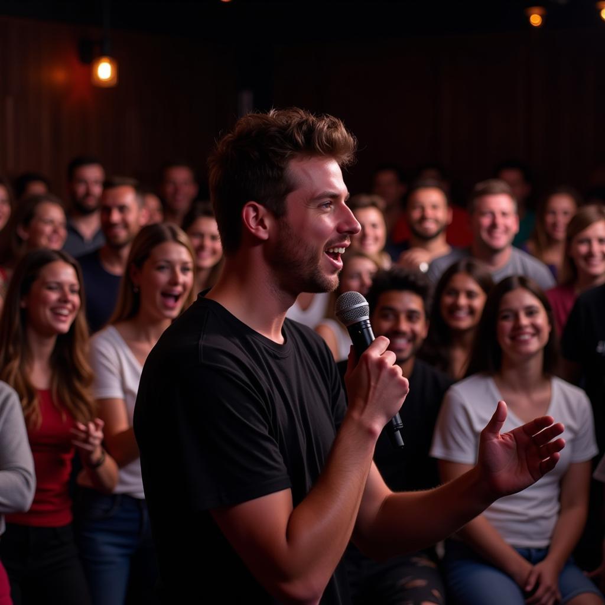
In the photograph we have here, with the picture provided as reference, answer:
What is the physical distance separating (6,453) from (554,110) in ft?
21.7

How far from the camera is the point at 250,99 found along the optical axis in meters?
8.62

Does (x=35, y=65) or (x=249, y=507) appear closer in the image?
(x=249, y=507)

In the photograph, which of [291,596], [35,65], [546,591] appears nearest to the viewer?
[291,596]

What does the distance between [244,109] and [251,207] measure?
7108 mm

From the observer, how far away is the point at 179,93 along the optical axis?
27.7 ft

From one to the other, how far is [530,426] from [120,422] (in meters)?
1.70

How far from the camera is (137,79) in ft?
26.9

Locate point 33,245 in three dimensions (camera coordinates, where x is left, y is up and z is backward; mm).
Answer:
(1301, 276, -4574)

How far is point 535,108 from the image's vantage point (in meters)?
8.11

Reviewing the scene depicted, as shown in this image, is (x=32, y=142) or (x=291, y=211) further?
(x=32, y=142)

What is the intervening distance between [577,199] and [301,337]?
13.9 feet

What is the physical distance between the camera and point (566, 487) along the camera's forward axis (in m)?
3.04

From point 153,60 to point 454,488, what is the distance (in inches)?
281

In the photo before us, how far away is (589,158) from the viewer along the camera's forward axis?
7961 mm

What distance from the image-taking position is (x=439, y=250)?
195 inches

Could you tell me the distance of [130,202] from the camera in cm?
467

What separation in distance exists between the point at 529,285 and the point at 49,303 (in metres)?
1.60

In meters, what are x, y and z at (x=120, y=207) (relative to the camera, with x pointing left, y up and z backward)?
(0.89, 0.47, -4.63)

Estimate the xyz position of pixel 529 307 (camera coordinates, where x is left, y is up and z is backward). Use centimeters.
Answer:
(-75, -2, -312)

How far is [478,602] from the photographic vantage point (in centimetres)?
275

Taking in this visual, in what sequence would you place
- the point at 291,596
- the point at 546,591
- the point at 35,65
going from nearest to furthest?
the point at 291,596 < the point at 546,591 < the point at 35,65

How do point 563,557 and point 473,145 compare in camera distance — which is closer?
point 563,557
